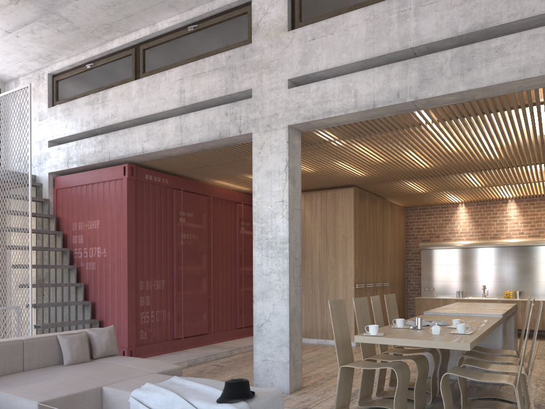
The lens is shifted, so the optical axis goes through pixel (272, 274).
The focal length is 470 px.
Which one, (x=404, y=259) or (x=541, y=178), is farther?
(x=404, y=259)

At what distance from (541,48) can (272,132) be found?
2902mm

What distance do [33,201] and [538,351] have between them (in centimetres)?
949

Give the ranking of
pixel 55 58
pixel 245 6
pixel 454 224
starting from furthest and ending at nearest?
pixel 454 224
pixel 55 58
pixel 245 6

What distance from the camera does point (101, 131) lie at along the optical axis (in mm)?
7679

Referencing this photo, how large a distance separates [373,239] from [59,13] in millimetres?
7095

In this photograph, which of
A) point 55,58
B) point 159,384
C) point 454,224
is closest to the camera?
point 159,384

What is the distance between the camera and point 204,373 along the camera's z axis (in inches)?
270

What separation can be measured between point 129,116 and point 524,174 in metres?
6.95

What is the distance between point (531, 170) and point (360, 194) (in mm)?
3125

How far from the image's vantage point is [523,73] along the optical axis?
434cm

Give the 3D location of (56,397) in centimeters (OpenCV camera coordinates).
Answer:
(-180, 102, 388)

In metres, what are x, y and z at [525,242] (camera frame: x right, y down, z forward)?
(5.82, -0.75, 10.73)

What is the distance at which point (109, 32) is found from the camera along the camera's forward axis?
7.06 m

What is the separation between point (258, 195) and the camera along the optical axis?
19.3ft

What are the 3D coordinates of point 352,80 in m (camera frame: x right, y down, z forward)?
(0.90, -2.17, 5.22)

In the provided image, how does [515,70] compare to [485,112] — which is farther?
[485,112]

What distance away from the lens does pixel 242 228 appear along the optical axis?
9.77 metres

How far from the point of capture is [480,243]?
11222mm

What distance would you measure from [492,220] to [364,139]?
685 centimetres

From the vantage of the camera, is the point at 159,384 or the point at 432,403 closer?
the point at 159,384

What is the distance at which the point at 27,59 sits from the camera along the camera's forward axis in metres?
7.95

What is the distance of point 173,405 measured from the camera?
3.74m
